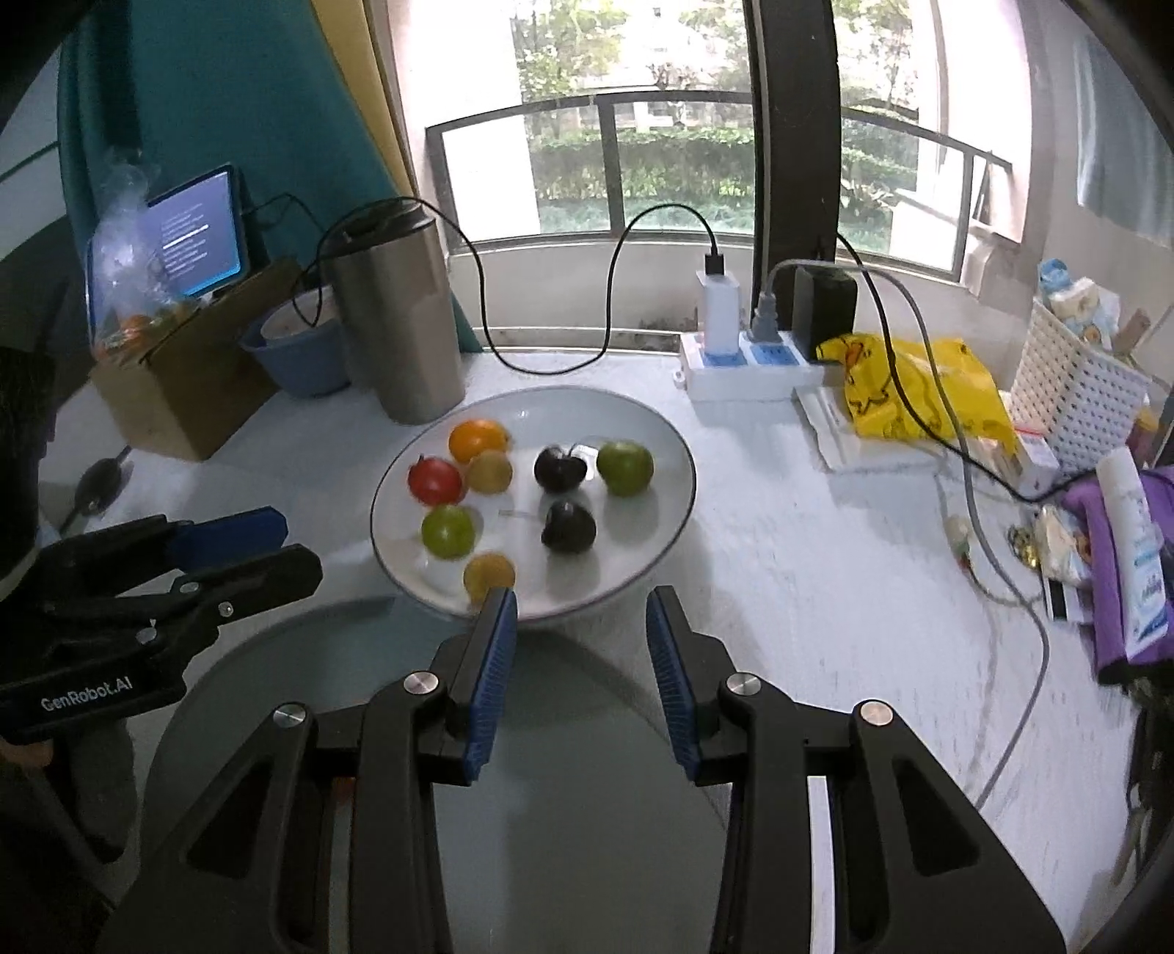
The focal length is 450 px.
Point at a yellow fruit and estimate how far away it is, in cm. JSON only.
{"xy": [489, 574], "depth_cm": 19.8}
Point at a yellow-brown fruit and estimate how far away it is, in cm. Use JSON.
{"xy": [490, 472], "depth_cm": 25.2}
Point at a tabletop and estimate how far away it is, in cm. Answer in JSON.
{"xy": [808, 588], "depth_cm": 19.6}
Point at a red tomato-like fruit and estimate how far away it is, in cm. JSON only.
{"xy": [435, 479], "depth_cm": 24.7}
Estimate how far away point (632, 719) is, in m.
0.162
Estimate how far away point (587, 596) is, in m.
0.203
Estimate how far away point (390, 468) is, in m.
0.255
